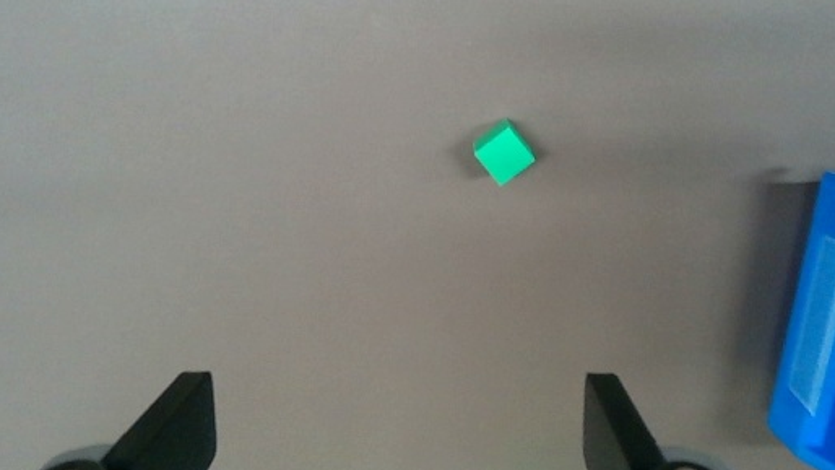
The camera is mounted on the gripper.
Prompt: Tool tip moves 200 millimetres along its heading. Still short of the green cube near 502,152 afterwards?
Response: Yep.

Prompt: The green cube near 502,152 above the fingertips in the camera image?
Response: Yep.

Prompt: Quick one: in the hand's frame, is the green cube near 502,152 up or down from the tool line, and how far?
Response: Up: 52 millimetres.

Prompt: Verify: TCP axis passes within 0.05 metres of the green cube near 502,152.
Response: Nope.

